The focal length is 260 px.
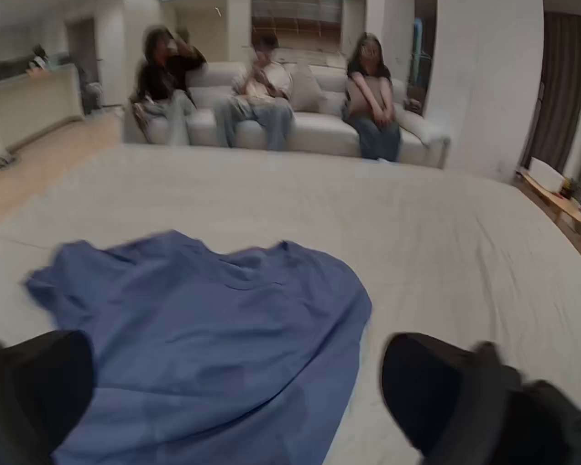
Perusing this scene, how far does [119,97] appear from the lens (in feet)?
11.359

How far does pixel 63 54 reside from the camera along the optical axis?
2.730m

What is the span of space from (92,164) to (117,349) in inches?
30.65

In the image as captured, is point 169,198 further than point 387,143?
No

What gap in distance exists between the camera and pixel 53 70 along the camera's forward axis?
197.4 centimetres

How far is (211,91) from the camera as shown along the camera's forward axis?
1.996m

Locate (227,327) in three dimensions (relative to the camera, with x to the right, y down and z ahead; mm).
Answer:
(-84, 135, 342)

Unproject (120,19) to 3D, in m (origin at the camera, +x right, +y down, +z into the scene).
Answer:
(-2.656, -3.553, 2.626)

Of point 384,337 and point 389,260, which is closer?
point 384,337

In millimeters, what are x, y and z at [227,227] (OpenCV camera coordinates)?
(-132, -10, 529)

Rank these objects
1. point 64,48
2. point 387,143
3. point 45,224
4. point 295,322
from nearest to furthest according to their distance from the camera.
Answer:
point 295,322 < point 45,224 < point 387,143 < point 64,48

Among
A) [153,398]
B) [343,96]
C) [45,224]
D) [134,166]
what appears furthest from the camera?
[343,96]

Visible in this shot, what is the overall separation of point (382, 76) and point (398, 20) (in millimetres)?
1887

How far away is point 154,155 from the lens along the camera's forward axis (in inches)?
32.14

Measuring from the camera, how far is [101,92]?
3374 mm

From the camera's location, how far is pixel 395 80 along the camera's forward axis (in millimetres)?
2051

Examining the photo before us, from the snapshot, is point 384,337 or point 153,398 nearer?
point 153,398

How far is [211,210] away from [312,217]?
233mm

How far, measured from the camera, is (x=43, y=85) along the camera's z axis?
1.936 m

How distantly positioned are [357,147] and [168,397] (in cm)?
180.1

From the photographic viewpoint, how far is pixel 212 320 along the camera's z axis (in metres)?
0.348

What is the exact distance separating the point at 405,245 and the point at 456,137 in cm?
163.2

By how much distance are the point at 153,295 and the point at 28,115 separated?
3.747m
